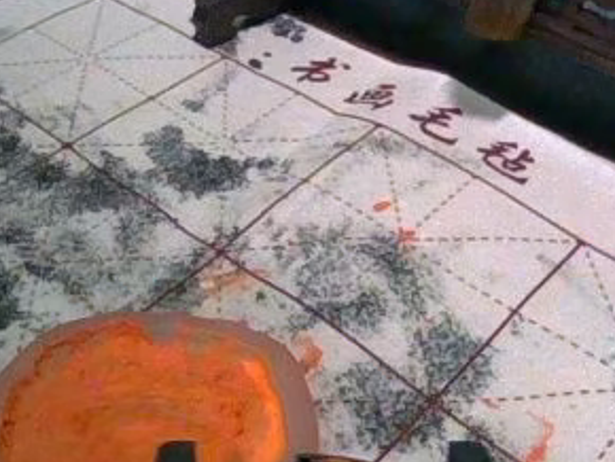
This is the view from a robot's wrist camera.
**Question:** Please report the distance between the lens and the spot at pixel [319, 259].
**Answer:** Somewhere near 12.4 in.

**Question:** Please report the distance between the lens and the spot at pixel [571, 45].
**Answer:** Somewhere near 12.8 in.

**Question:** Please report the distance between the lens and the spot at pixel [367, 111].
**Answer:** Somewhere near 15.1 in.

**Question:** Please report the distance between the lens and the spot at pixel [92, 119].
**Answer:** Somewhere near 15.1 in.

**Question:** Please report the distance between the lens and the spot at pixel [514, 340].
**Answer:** Somewhere near 11.4 in.

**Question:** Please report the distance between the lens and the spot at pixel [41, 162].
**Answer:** Somewhere near 14.3 in.

